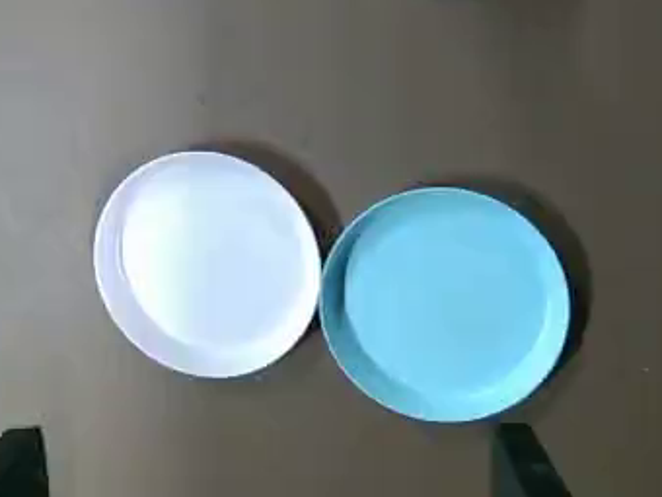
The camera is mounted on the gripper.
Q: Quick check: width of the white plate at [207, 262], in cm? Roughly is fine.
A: Somewhere near 18 centimetres.
